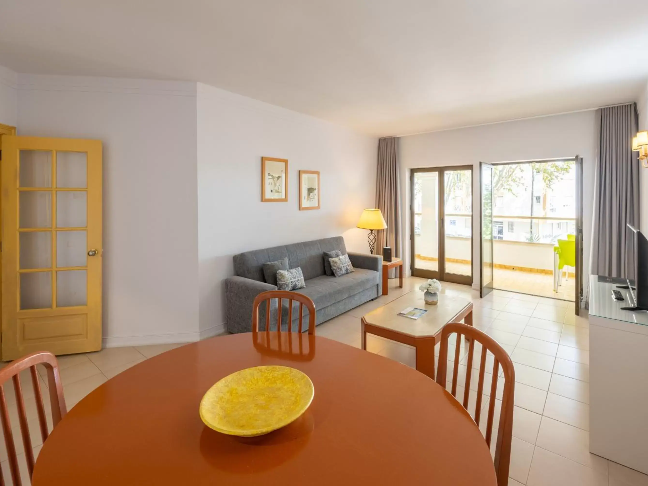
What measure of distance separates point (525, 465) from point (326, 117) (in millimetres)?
4478

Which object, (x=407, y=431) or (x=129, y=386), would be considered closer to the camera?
(x=407, y=431)

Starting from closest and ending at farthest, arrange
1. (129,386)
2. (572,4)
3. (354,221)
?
(129,386) < (572,4) < (354,221)

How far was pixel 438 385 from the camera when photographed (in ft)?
4.28

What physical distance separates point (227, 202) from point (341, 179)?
7.62ft

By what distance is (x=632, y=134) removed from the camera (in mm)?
4211

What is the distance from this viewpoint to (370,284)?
4.85 metres

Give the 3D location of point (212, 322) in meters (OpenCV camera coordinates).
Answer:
(-1.23, 0.88, 3.84)

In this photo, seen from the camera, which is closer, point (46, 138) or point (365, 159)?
point (46, 138)

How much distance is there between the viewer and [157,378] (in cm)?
137

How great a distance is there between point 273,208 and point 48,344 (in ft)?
8.87

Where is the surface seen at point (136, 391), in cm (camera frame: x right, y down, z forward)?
(-69, 55, 128)

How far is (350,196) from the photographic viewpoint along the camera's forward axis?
19.6 feet

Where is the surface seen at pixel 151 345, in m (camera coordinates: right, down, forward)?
(-1.76, 1.05, 3.53)

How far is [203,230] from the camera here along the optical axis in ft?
12.2

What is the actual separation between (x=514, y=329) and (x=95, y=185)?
4655 millimetres

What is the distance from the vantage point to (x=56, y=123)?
3.28 metres

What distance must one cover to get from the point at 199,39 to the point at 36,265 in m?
2.60

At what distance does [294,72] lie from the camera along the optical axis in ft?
10.8

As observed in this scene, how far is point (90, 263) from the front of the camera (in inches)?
132

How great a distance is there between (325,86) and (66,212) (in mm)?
2851

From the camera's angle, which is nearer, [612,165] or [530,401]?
[530,401]

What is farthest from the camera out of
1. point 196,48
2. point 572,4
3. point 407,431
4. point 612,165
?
point 612,165
